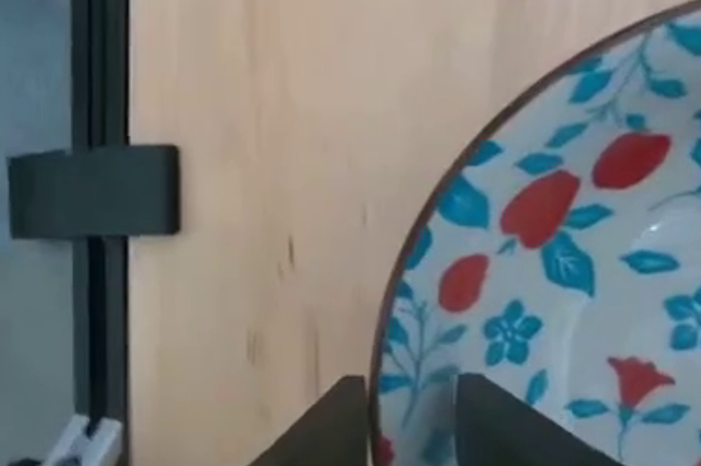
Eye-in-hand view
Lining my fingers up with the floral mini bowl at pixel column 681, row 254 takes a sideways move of 5.1cm to the right.
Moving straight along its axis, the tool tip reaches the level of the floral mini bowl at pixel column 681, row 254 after 1.5cm.
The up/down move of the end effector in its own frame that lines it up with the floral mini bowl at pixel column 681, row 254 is 2.3cm up.
